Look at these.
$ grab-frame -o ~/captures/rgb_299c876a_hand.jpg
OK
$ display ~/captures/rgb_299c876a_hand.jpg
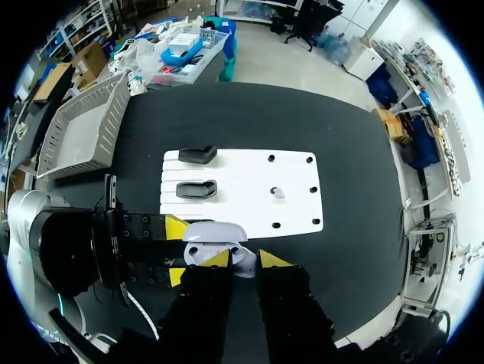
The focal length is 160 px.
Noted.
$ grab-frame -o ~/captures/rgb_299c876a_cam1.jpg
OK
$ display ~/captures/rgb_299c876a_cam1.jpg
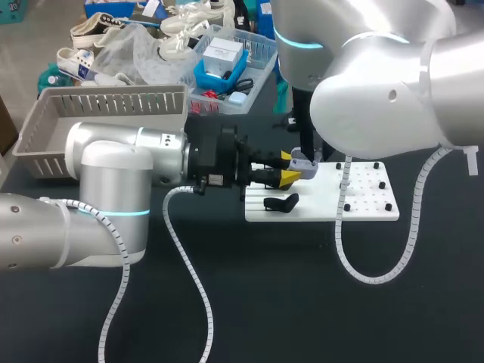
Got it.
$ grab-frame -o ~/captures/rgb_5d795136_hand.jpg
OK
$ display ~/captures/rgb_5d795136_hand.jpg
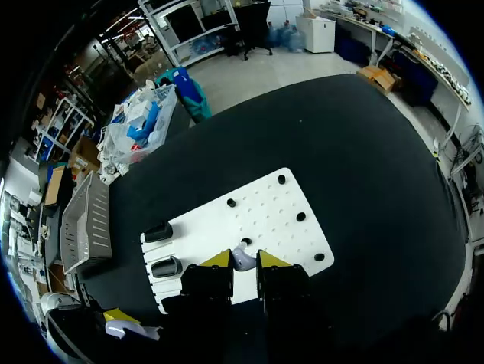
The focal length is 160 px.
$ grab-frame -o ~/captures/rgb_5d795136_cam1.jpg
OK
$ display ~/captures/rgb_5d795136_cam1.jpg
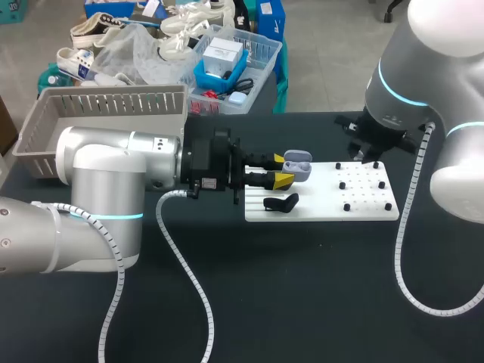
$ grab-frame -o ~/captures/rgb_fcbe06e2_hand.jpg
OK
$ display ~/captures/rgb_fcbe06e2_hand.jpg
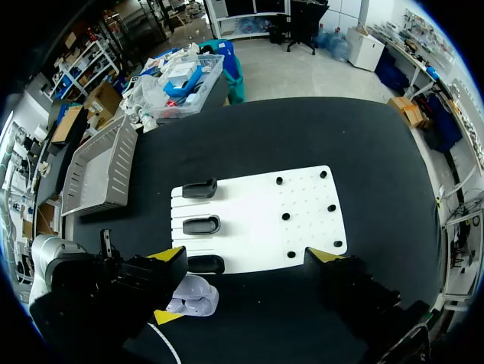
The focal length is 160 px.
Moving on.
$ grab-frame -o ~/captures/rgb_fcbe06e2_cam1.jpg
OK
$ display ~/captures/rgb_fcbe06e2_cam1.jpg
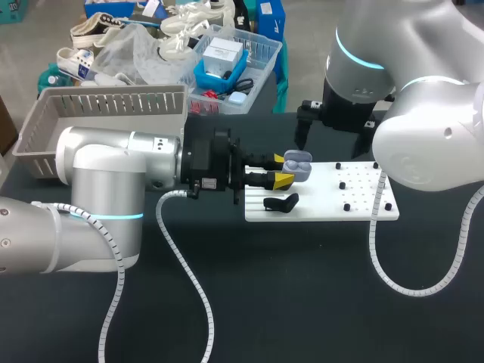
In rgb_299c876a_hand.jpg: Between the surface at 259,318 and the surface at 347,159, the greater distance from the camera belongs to the surface at 347,159.
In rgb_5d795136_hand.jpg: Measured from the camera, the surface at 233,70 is 72.5 inches away.
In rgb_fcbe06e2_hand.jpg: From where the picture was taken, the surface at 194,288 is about 4.0 inches away.
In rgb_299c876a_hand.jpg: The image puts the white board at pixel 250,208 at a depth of 10.7 inches.
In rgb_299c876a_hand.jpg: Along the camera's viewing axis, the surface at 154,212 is 10.2 inches out.
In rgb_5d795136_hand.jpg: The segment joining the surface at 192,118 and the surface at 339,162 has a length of 47.5 inches.
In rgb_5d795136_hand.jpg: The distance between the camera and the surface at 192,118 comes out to 46.7 inches.
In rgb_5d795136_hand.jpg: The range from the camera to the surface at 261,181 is 9.5 inches.
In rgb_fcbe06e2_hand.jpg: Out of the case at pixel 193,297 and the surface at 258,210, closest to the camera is the case at pixel 193,297.
